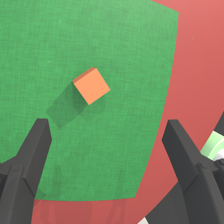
- How far must the arm move sideways so the gripper is aligned with the cube?
- left 1.5 centimeters
- what depth is the cube at
a. 17.3 centimeters
b. 35.3 centimeters
- a
- What is the vertical displacement of the cube from the gripper axis in the gripper's own frame?
- up 0.7 centimeters
